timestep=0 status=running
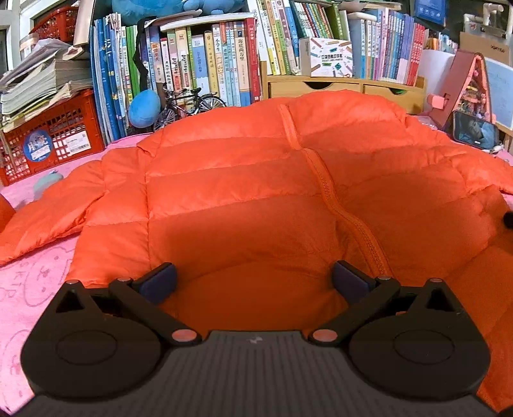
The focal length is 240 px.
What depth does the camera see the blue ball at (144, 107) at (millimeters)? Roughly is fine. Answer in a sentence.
The distance between the camera and the blue ball at (144, 107) comes out to 386 mm.
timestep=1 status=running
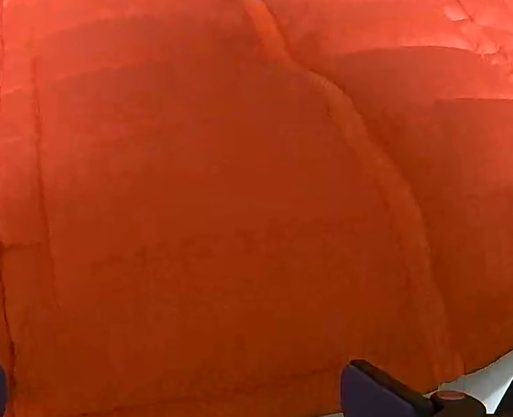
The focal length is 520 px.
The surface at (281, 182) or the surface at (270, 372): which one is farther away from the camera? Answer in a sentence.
Between the surface at (281, 182) and the surface at (270, 372), the greater distance from the camera belongs to the surface at (281, 182).
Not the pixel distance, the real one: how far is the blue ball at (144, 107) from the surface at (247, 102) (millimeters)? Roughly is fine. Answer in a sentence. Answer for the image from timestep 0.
Measured in 3D, the distance from the blue ball at (144, 107) to the surface at (247, 102) is 221 mm.
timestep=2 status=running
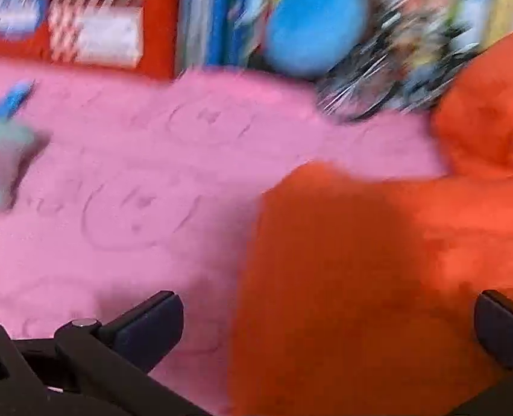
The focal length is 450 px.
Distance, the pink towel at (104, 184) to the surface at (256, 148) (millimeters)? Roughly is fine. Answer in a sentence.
The actual distance between the pink towel at (104, 184) and the surface at (256, 148) is close to 98 mm.
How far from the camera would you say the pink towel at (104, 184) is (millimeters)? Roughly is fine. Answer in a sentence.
The scene depth at the pink towel at (104, 184) is 242 mm.
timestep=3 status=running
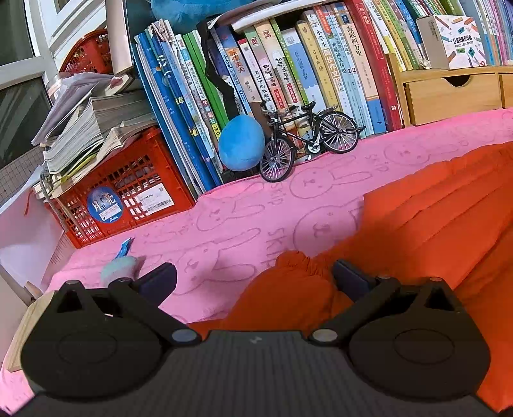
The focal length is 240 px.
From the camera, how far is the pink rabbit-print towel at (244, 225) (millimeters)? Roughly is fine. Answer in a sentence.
Relative to the camera, the pink rabbit-print towel at (244, 225) sits at a depth of 262 mm.
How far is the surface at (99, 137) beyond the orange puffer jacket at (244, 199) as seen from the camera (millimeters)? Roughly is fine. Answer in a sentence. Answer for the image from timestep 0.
Subtracting the depth of the orange puffer jacket at (244, 199) from that of the surface at (99, 137) gives 217 mm.
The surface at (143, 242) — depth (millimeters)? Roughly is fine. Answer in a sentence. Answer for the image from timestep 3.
From where the picture was taken, the surface at (143, 242) is about 324 mm away.
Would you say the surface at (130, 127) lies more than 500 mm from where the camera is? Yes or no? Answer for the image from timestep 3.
no
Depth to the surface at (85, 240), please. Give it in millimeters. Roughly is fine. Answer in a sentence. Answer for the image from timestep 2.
The estimated depth of the surface at (85, 240) from the camera is 208 mm.
